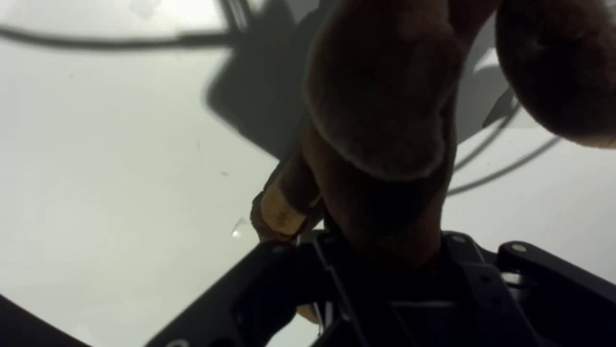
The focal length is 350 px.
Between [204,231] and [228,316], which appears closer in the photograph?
[228,316]

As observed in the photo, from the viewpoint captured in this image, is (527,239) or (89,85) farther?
(527,239)

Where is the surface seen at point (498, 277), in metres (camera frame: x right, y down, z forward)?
(0.052, 0.028, 0.098)

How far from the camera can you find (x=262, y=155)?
193 millimetres

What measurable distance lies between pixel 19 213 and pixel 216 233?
10.5 centimetres

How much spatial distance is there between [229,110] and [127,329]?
0.684 feet

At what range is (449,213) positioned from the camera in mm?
242

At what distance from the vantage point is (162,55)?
153 millimetres

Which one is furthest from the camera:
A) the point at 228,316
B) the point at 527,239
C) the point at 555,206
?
the point at 527,239

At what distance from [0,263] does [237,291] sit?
0.20m

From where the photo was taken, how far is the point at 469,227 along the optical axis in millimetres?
254

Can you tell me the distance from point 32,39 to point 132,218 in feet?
0.34

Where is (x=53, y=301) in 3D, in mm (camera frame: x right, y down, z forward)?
(-175, 87, 242)

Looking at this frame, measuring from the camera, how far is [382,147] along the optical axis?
94mm

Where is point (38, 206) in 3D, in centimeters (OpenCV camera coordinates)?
(-14.8, 1.7, 19.3)

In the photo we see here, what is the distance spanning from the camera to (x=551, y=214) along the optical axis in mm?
259

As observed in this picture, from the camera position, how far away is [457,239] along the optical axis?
127 mm

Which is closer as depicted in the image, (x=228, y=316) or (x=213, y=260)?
(x=228, y=316)

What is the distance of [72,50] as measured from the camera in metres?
0.15

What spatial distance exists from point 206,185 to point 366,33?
0.14 m

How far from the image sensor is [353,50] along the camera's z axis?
0.313 feet

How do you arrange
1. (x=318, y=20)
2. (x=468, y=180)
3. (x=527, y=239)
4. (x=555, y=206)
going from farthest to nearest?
(x=527, y=239), (x=555, y=206), (x=468, y=180), (x=318, y=20)

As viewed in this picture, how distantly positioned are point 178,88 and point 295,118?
0.06m
